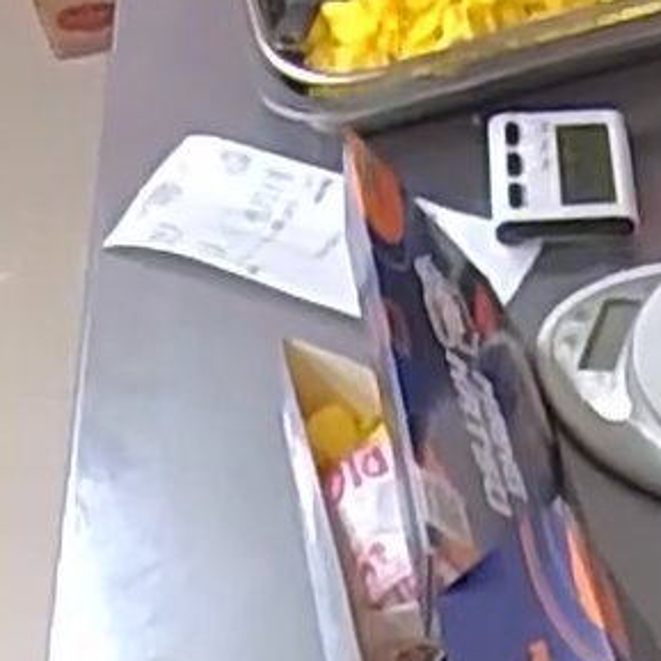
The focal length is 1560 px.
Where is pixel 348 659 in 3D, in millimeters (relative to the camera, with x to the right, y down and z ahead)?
(8, 120, 591)

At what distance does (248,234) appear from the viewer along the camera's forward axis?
0.75 meters

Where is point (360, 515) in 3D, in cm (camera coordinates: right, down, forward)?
(1.2, 6.8, 59.1)

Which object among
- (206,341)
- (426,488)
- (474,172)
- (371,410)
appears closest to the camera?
(426,488)

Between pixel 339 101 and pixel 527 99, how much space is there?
0.10 meters

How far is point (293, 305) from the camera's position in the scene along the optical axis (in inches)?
28.12

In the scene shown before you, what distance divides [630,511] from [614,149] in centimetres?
19.4

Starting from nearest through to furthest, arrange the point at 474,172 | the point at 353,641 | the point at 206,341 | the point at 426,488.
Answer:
the point at 426,488, the point at 353,641, the point at 206,341, the point at 474,172

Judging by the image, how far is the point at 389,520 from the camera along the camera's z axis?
586 mm

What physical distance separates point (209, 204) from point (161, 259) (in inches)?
1.73

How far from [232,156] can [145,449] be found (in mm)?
163

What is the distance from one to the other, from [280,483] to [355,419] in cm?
4.3

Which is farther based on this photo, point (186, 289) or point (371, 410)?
point (186, 289)

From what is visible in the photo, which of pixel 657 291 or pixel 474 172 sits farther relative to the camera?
pixel 474 172

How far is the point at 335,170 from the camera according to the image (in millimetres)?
770

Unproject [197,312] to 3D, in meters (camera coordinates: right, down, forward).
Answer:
(-0.060, -0.009, 0.731)

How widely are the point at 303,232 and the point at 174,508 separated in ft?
0.48

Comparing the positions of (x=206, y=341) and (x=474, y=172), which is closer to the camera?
(x=206, y=341)

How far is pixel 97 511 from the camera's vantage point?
681mm

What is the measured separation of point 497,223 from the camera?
2.307ft

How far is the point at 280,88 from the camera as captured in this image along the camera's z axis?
73.5 cm

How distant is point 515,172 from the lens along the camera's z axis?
2.361ft

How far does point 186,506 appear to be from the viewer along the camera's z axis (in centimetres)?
67.7
